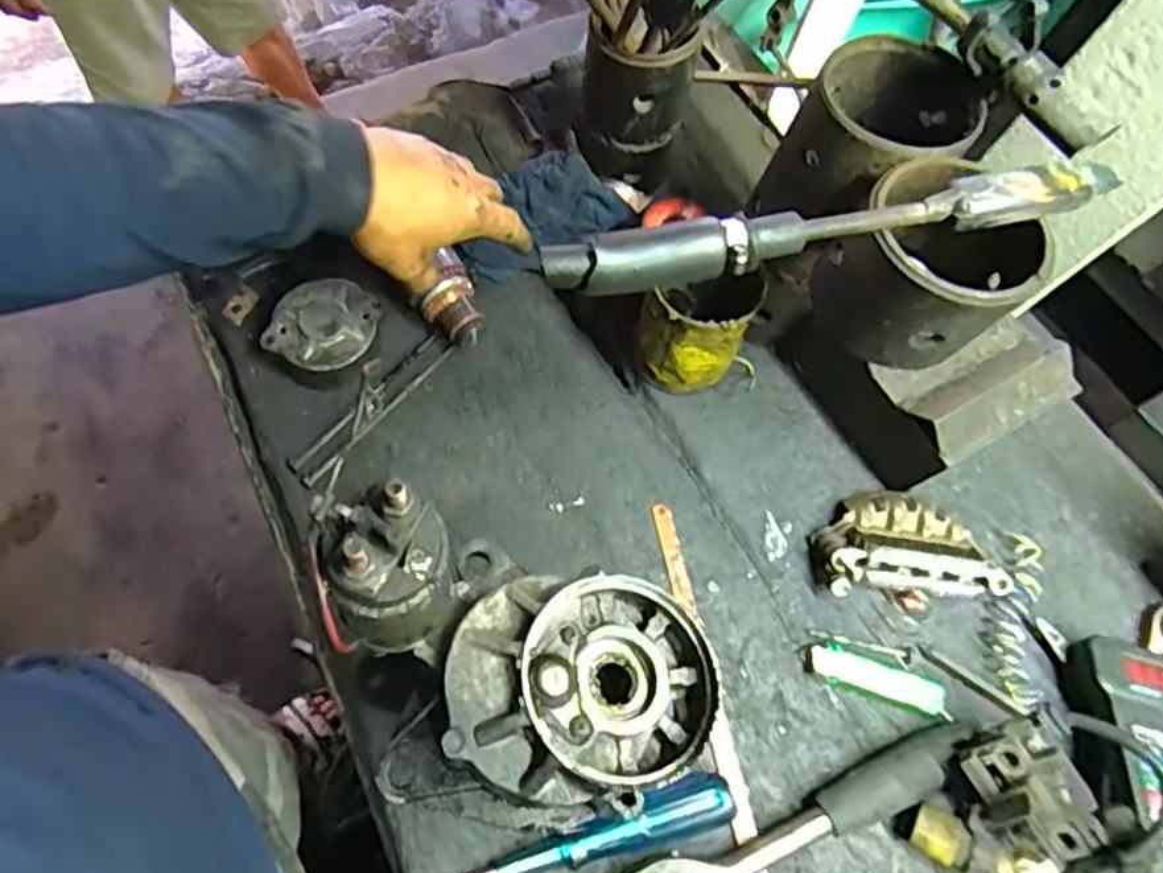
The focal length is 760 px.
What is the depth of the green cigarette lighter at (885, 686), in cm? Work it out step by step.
Edge pixels: (804, 652), (945, 704)
Physical size across the line of sight ≈ 9.6 cm
Size in the image = sqrt((945 - 804)^2 + (704 - 652)^2) = 150 px
Distance = focal length * physical size / size in the image = 760 * 9.6 / 150 = 48.6 cm
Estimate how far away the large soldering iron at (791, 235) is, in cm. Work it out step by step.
Edge pixels: (546, 279), (1117, 177)
Physical size across the line of sight ≈ 28.1 cm
Size in the image = sqrt((1117 - 546)^2 + (279 - 177)^2) = 580 px
Distance = focal length * physical size / size in the image = 760 * 28.1 / 580 = 36.8 cm
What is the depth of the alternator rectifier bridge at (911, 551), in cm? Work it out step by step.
Edge pixels: (813, 571), (1011, 577)
Physical size across the line of sight ≈ 13.3 cm
Size in the image = sqrt((1011 - 813)^2 + (577 - 571)^2) = 198 px
Distance = focal length * physical size / size in the image = 760 * 13.3 / 198 = 51.1 cm
